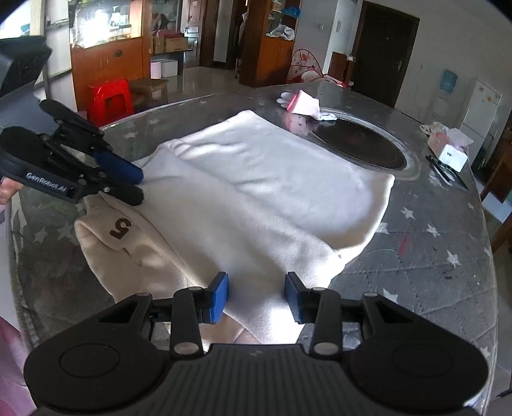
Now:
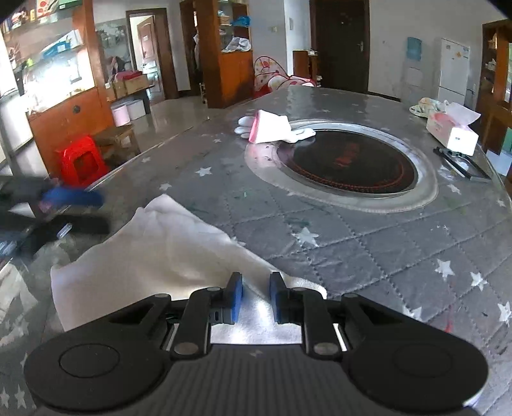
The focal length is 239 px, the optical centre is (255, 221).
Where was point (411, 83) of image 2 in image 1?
[436, 112]
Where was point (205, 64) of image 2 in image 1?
[247, 42]
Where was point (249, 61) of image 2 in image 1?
[289, 50]
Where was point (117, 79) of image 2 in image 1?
[158, 36]
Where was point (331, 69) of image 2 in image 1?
[364, 78]
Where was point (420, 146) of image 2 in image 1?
[417, 152]
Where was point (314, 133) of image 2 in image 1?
[335, 118]
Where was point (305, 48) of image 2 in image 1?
[345, 52]
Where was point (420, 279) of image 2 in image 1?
[388, 211]
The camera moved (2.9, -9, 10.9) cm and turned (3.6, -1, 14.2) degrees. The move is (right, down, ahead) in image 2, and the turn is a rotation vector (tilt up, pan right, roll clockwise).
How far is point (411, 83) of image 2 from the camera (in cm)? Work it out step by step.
Same point in image 1: (436, 112)
Lens distortion: too large to triangulate
Estimated depth: about 278.5 cm
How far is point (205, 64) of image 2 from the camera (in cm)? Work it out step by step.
Same point in image 1: (247, 42)
Lens distortion: too large to triangulate
Estimated depth: about 278.1 cm
